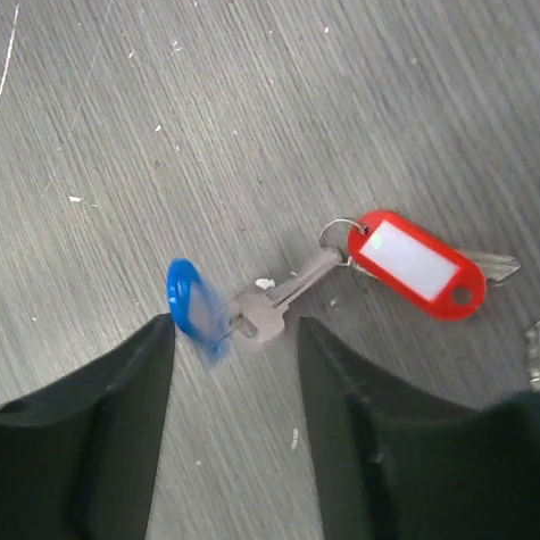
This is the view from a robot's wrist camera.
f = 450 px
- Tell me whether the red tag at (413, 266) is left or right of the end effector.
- right
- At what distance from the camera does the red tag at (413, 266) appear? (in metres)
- 0.153 m
